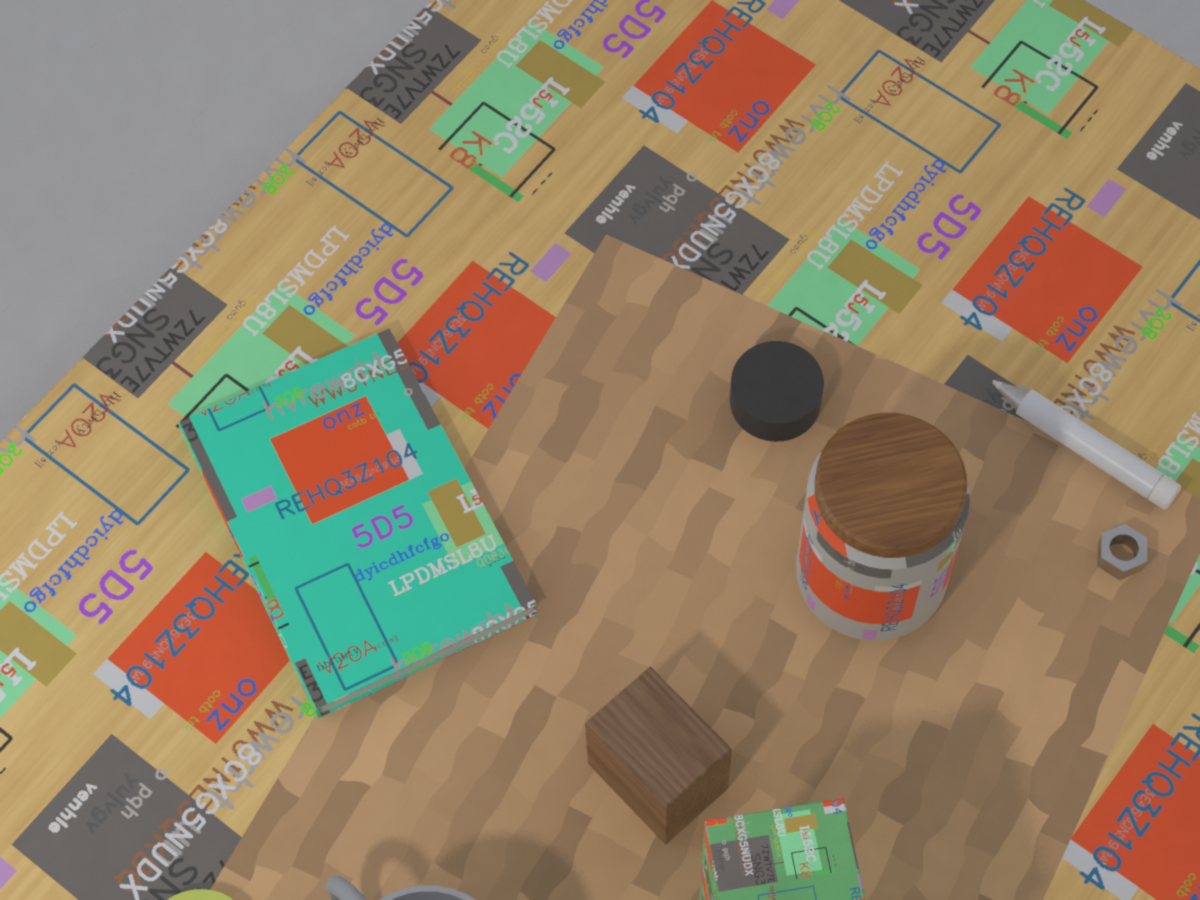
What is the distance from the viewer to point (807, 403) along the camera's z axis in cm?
138.6

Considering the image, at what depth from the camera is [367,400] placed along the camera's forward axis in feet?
4.602

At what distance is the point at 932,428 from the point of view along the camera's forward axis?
4.138 ft

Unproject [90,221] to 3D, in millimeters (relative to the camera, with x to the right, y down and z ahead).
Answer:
(-530, -238, 2485)

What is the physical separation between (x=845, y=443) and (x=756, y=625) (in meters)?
0.146

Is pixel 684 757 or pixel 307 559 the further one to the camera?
pixel 307 559

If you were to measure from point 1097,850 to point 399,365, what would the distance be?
0.486 meters

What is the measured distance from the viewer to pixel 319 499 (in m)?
1.376

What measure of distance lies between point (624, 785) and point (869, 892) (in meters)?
0.144

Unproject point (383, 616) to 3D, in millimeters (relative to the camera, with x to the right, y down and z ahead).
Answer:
(-122, 94, 1344)

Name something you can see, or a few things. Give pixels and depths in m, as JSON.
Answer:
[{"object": "block", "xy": [658, 755], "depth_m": 1.248}, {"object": "cap", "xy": [776, 391], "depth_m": 1.390}]

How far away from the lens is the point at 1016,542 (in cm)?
137.3

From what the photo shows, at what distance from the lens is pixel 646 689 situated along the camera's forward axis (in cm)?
126.4

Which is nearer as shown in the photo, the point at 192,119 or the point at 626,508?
the point at 626,508

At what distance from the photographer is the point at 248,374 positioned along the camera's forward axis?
1.429 m

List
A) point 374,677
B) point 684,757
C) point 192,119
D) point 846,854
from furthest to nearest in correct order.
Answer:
point 192,119
point 374,677
point 684,757
point 846,854

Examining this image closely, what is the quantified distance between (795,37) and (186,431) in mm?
464

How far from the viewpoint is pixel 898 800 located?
1308 millimetres
